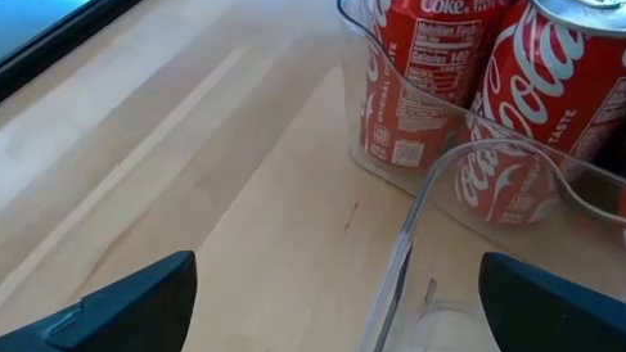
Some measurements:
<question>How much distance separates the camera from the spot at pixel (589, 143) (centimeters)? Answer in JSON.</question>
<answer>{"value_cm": 19.7}</answer>
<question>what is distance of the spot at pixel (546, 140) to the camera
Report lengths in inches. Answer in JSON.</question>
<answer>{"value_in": 7.7}</answer>
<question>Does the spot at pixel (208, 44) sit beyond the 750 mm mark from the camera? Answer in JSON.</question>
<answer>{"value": false}</answer>
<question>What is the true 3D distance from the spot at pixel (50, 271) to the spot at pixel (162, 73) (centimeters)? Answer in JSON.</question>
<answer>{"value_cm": 19.8}</answer>
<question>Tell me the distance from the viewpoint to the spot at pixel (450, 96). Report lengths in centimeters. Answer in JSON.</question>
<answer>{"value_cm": 22.7}</answer>
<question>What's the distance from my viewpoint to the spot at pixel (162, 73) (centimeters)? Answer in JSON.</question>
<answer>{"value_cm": 36.5}</answer>
